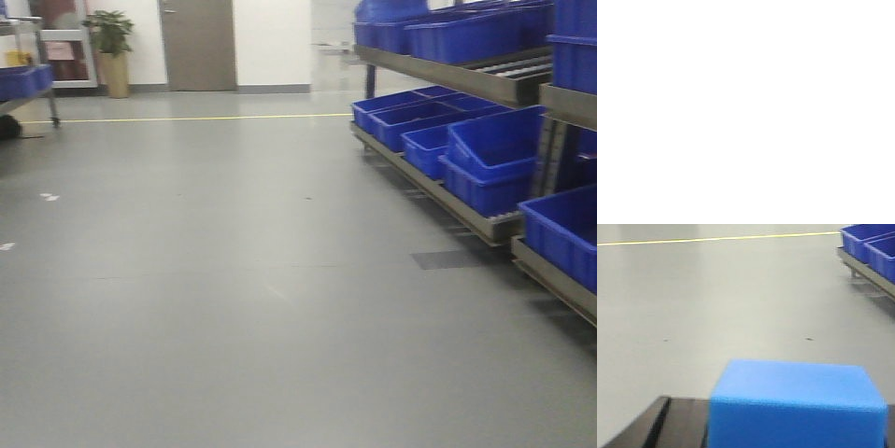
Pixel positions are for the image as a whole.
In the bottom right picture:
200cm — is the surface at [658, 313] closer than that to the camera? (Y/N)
N.
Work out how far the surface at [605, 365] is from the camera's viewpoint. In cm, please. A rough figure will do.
227cm.
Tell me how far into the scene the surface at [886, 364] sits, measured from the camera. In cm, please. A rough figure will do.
218cm.
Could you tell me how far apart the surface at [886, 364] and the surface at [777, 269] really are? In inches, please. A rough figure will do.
55in.
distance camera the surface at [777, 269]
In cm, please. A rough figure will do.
337cm.
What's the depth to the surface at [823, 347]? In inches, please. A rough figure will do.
92in.
